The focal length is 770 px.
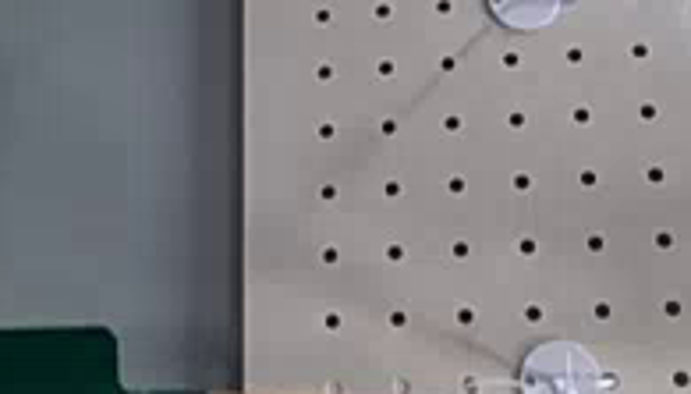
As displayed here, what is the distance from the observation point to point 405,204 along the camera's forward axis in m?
0.35

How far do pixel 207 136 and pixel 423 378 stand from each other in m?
0.16

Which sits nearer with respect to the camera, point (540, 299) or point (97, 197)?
point (540, 299)

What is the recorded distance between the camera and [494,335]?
1.098 ft

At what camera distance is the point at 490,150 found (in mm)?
351

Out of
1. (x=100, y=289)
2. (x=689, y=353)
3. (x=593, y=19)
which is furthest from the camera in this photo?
(x=100, y=289)

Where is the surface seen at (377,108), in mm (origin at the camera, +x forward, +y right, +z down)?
(359, 14, -42)

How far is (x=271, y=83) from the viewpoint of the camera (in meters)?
0.37

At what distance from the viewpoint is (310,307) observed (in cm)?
34.3

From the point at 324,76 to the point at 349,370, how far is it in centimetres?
13.7

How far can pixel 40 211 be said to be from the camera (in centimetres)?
39.4

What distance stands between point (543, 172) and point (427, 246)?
62mm

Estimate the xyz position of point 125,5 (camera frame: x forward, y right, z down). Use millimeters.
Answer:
(412, -120, -105)

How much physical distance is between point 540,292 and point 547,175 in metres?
0.05

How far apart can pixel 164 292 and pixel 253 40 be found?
0.13 metres

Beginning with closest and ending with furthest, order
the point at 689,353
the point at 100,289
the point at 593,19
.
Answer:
the point at 689,353 < the point at 593,19 < the point at 100,289

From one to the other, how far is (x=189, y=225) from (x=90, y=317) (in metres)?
0.07

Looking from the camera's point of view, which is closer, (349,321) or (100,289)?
(349,321)

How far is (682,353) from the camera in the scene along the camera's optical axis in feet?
1.07

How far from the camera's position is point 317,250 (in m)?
0.35

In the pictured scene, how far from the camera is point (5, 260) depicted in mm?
390

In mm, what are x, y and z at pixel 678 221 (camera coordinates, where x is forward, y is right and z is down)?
(338, 144, 11)

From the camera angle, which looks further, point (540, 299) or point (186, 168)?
point (186, 168)
